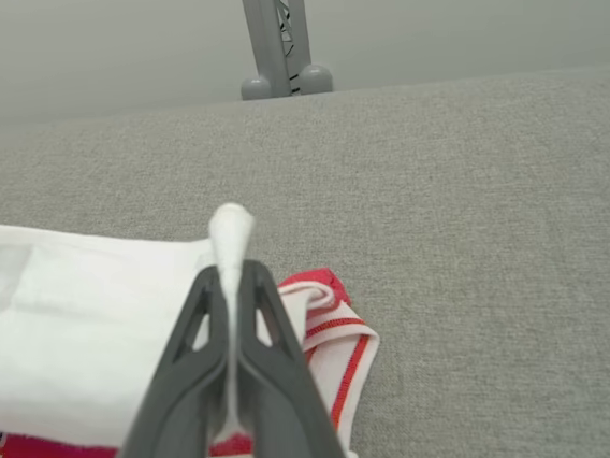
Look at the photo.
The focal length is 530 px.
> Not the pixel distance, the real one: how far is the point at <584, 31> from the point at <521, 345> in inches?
20.3 in
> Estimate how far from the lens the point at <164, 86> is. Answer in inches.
26.4 in
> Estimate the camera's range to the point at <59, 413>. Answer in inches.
4.8 in
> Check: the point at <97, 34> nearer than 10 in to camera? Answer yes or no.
no
